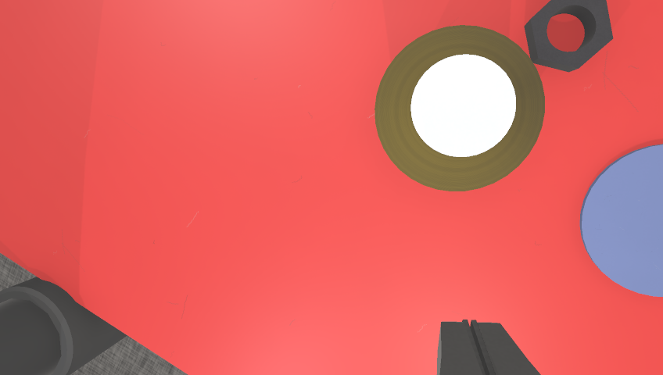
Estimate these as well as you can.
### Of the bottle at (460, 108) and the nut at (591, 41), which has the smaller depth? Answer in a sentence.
That would be the bottle.

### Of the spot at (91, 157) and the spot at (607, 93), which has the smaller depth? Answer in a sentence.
That would be the spot at (607, 93).

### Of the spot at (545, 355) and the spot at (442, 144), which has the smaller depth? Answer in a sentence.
That would be the spot at (442, 144).

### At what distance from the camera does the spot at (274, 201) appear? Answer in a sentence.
That's 32.7 cm.

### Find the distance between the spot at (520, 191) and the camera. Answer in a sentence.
It's about 28.8 cm away.

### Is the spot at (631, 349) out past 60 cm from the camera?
no

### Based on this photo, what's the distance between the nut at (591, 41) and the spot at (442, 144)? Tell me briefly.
Roughly 17.0 cm.

